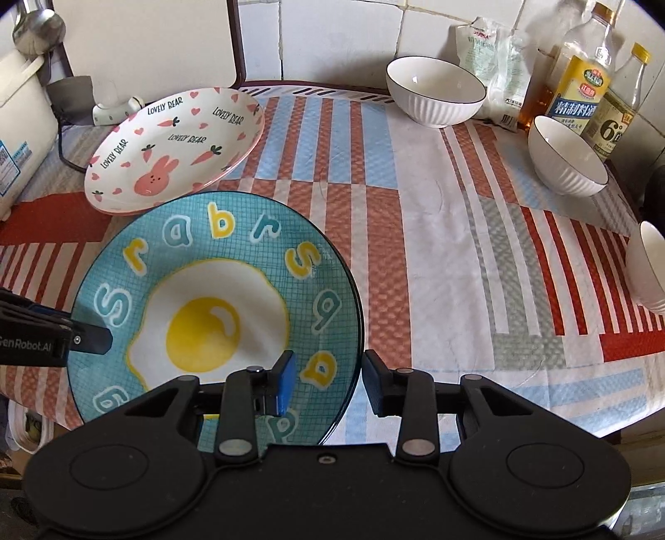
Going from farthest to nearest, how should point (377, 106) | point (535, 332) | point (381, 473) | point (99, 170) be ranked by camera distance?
point (377, 106) > point (99, 170) > point (535, 332) > point (381, 473)

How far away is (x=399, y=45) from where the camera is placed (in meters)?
0.299

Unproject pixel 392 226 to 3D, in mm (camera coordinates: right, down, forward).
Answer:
(55, -54, 251)

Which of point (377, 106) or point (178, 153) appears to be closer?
point (178, 153)

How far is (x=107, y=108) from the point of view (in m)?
0.304

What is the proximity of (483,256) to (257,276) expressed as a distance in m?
0.187

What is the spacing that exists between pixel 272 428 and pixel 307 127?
0.293m

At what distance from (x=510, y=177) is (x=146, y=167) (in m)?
0.401

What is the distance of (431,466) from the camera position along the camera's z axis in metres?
0.052

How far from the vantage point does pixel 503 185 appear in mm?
287

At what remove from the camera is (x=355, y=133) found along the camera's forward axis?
0.303 meters

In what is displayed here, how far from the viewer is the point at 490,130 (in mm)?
329

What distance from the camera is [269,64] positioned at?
33.5 cm

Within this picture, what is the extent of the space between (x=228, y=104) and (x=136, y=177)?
0.130 meters

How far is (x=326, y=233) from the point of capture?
24.5 cm

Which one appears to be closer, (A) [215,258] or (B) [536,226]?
(A) [215,258]

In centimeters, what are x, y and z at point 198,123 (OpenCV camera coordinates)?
(-14.8, -19.4, 30.1)
